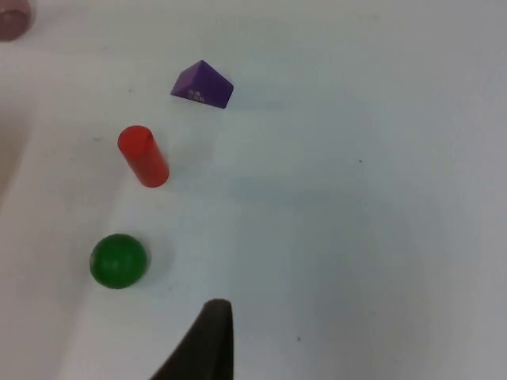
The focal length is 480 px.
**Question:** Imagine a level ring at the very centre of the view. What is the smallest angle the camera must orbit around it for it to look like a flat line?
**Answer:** approximately 63°

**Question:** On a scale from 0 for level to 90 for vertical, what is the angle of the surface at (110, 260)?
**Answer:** approximately 19°

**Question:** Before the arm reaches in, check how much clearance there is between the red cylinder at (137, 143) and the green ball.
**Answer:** approximately 5.6 centimeters

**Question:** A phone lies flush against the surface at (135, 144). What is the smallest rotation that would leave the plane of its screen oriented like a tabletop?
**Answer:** approximately 5°

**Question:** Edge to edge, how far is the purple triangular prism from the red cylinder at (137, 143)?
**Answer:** approximately 7.5 centimeters

